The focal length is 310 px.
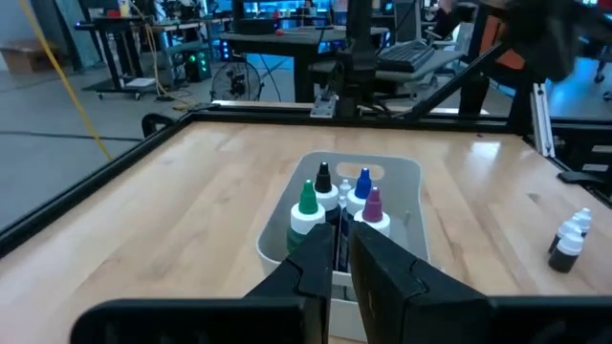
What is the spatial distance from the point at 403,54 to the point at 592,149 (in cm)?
59.0

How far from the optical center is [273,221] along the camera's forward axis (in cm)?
28.7

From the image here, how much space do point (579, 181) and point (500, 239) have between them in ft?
0.755

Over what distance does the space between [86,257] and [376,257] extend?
1.271ft

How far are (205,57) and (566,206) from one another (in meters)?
4.777

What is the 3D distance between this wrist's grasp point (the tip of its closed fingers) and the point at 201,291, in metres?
0.247

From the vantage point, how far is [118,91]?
395.1cm

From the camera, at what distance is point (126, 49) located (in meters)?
3.928

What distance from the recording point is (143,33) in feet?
12.986

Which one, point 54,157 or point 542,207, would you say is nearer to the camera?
point 542,207

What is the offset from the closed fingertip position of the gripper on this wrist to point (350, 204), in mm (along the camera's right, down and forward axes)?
(26, 6, 157)

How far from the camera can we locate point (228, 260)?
1.125ft

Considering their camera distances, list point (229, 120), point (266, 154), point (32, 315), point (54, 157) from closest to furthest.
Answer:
point (32, 315)
point (266, 154)
point (229, 120)
point (54, 157)

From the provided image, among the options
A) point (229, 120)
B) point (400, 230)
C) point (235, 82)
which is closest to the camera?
point (400, 230)

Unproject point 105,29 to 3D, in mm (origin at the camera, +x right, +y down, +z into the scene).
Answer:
(-2286, -1651, 3457)

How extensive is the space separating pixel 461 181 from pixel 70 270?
53.4 centimetres

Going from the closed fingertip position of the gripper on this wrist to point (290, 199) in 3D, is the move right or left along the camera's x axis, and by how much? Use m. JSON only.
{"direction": "left", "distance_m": 0.029}

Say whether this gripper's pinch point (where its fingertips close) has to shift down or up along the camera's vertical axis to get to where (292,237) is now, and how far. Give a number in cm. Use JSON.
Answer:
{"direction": "down", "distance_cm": 3.1}

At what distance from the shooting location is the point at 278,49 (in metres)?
1.109

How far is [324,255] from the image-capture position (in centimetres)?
7.7

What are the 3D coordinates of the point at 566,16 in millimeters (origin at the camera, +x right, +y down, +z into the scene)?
(241, -148, 286)

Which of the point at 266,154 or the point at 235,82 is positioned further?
the point at 235,82

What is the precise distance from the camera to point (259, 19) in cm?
116.4

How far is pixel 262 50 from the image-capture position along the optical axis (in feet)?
3.762

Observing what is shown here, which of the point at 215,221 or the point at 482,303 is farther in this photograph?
the point at 215,221

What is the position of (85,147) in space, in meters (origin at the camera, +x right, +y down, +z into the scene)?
(-1.916, -0.239, 2.639)

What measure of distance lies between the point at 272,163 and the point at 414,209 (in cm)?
27.5
